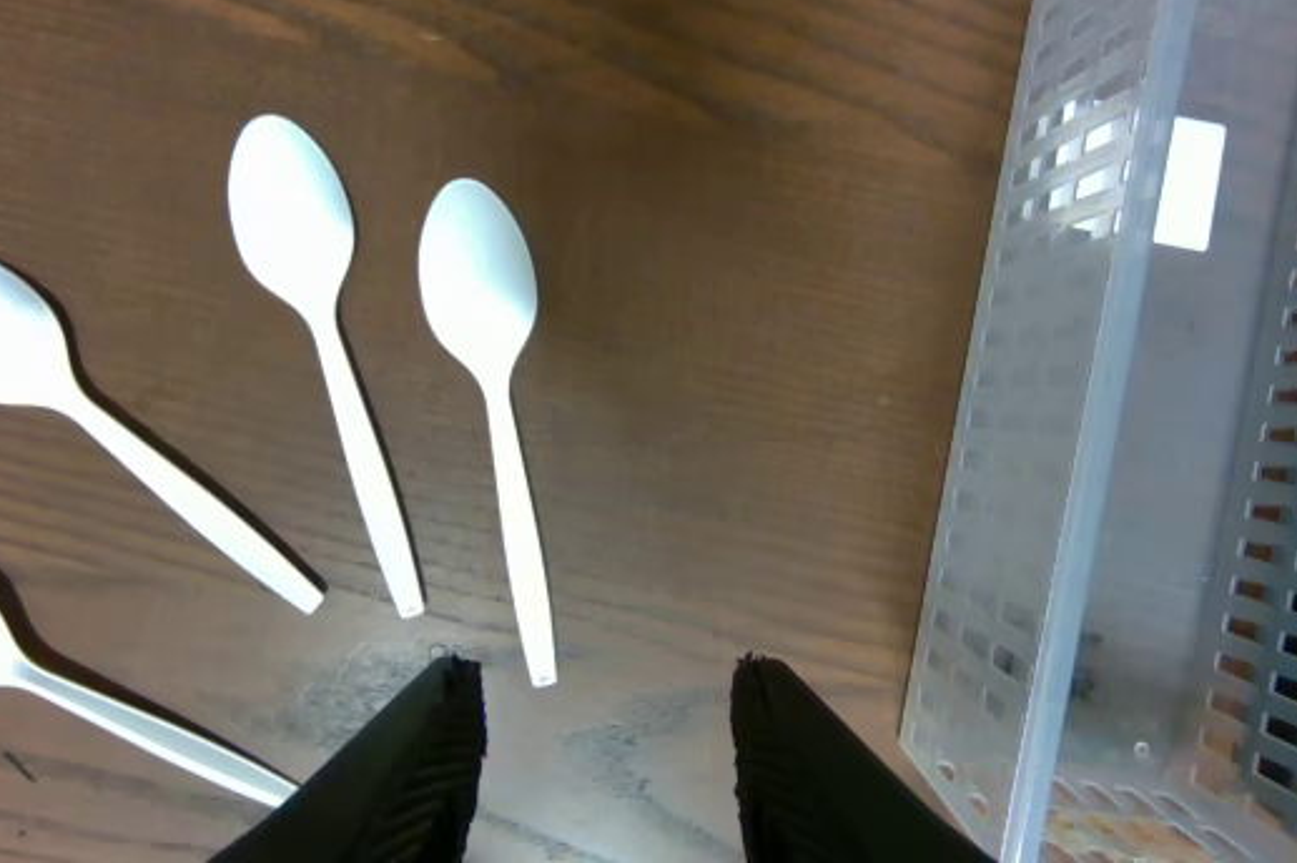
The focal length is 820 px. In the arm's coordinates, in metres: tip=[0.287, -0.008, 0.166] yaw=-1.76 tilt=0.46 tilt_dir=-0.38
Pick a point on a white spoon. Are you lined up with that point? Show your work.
White spoon: at (477, 277)
Spot straight below the gripper: (544, 509)
Error right in the picture ≈ -0.023 m
Error up in the picture ≈ 0.078 m
Picture right, in the arm's axes = (cos(yaw), sin(yaw)) = (cos(-1.76), sin(-1.76)) = (-0.188, -0.982)
Picture up, in the arm's axes = (-sin(yaw), cos(yaw)) = (0.982, -0.188)
Move = error right × picture right + error up × picture up = -0.023 × (-0.188, -0.982) + 0.078 × (0.982, -0.188) = (0.081, 0.008) m
New position = tip + move = (0.287, -0.008) + (0.081, 0.008) = (0.368, 0.000) m
Length of the move = √(0.081² + 0.008²) = 0.081 m
Lined up (within 0.02 m)? 0.081 ≥ 0.02, so no
